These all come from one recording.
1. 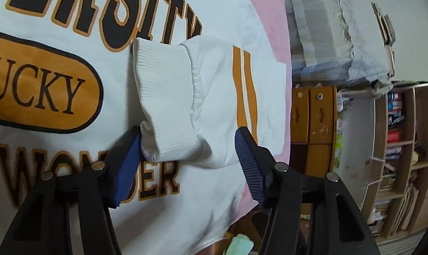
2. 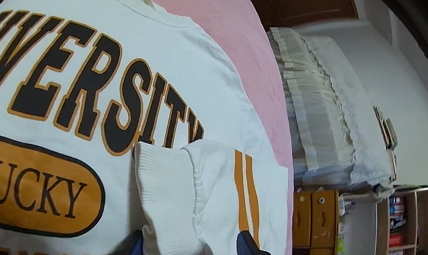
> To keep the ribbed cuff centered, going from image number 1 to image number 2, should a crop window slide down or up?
down
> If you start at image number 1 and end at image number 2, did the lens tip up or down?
up
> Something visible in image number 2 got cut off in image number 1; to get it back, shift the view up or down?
up
